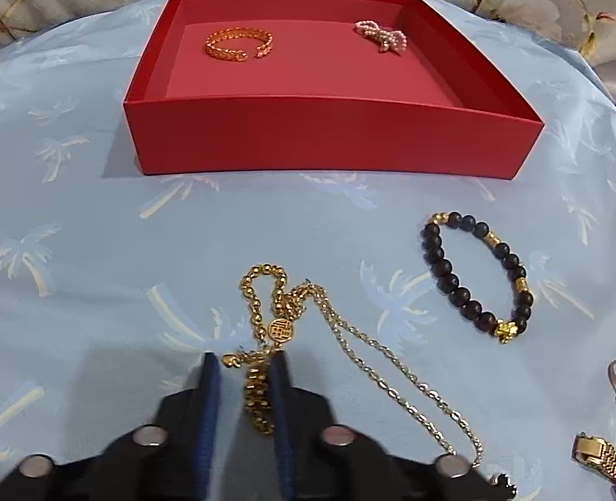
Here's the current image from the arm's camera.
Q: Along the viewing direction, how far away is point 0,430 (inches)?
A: 3.6 in.
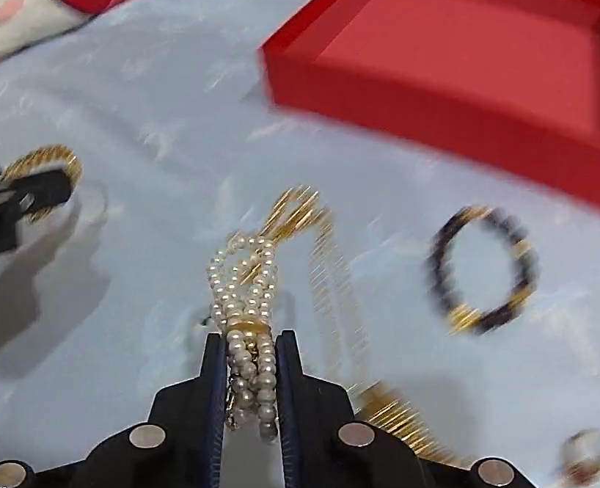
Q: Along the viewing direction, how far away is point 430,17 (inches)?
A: 14.5 in.
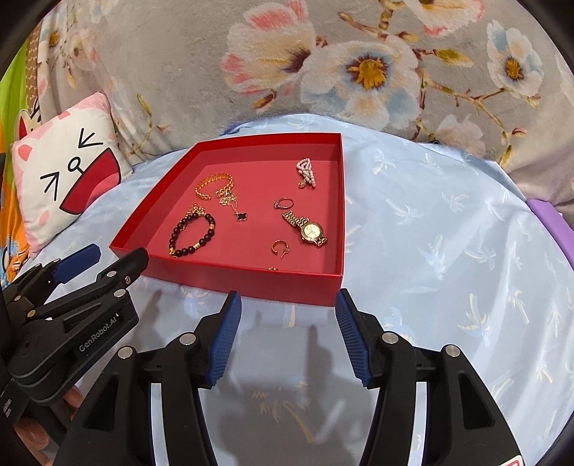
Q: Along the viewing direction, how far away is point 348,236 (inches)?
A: 9.2 in.
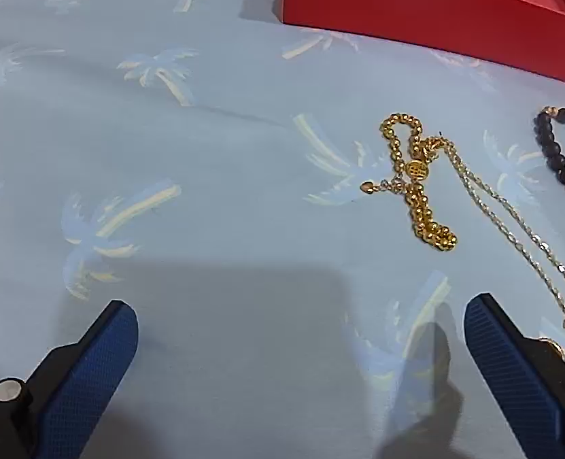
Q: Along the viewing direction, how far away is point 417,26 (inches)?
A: 8.0 in.
